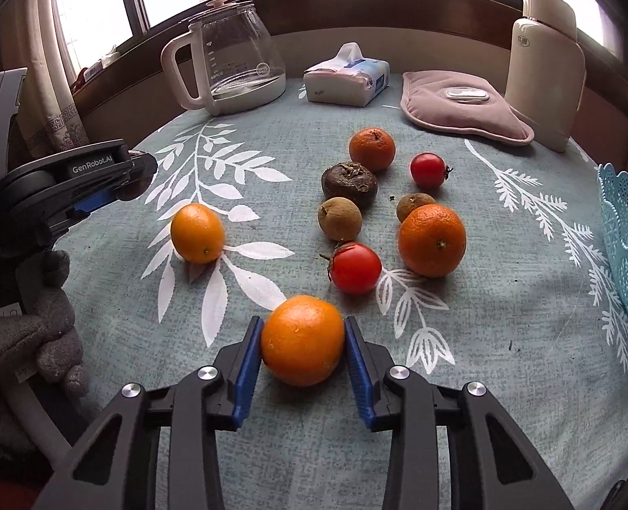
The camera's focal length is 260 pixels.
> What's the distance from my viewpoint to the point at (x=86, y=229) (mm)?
218 mm
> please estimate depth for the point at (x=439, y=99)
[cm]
24.8 cm
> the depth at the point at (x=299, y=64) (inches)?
18.2 in
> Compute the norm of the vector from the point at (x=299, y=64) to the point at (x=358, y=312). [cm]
55.9 cm
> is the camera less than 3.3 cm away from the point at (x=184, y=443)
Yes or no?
no
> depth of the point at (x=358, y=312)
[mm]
135 mm
